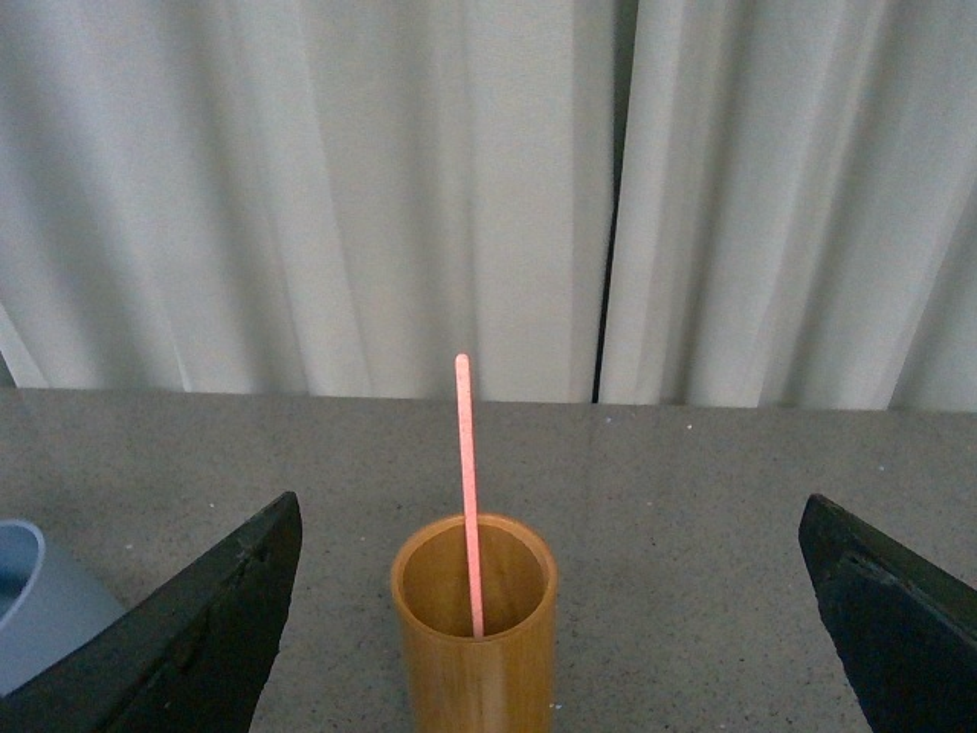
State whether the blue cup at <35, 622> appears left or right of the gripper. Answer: left
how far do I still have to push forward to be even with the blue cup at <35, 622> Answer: approx. 109 millimetres
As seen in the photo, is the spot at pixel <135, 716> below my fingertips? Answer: yes
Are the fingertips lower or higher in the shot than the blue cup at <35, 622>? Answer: higher
